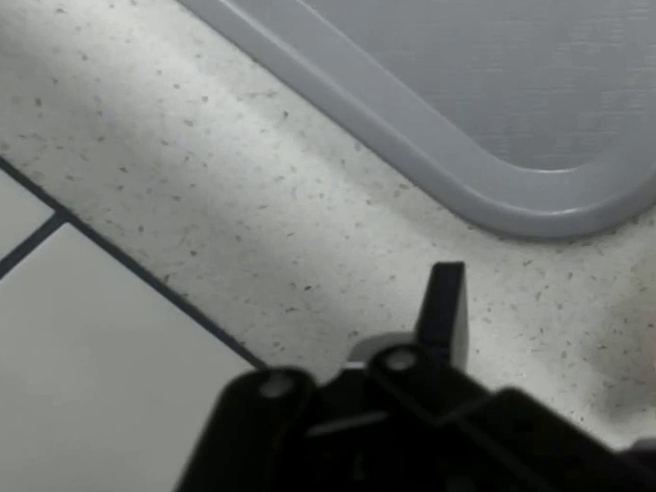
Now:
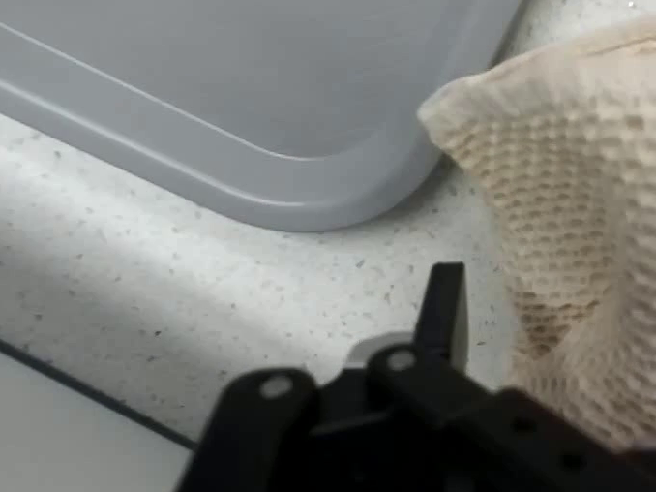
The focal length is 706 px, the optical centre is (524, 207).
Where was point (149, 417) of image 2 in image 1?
[261, 361]
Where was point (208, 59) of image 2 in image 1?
[474, 68]
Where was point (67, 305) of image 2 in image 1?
[227, 248]
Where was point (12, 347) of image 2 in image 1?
[148, 275]
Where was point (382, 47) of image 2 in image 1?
[631, 94]
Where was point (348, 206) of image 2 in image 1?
[562, 220]
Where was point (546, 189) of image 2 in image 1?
out of view
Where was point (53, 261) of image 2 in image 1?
[233, 206]
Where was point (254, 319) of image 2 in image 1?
[408, 292]
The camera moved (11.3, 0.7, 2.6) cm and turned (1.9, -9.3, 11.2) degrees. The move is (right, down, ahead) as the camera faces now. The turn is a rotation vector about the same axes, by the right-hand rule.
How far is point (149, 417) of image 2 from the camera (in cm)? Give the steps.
Match in image 1: (261, 361)
Lens distortion: small
Corrected for the turn = (261, 361) rotated by (-1.9, 9.3, -11.2) degrees = (418, 414)
Disparity in x = 418 − 149 = 269 px
Pixels from centre = 418 − 524 = -106 px
Depth = (focal length × move right − pixels from centre × move ahead) / disparity = (706 × 11.3 − (-106) × 2.6) / 269 = (7977.8 − (-275.6)) / 269 = 8253.4 / 269 = 30.7 cm
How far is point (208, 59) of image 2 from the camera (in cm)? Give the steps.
Match in image 1: (474, 68)
Lens distortion: small
Corrected for the turn = (474, 68) rotated by (-1.9, 9.3, -11.2) degrees = (564, 93)
Disparity in x = 564 − 208 = 356 px
Pixels from centre = 564 − 524 = 40 px
Depth = (focal length × move right − pixels from centre × move ahead) / disparity = (706 × 11.3 − 40 × 2.6) / 356 = (7977.8 − 104) / 356 = 7873.8 / 356 = 22.1 cm
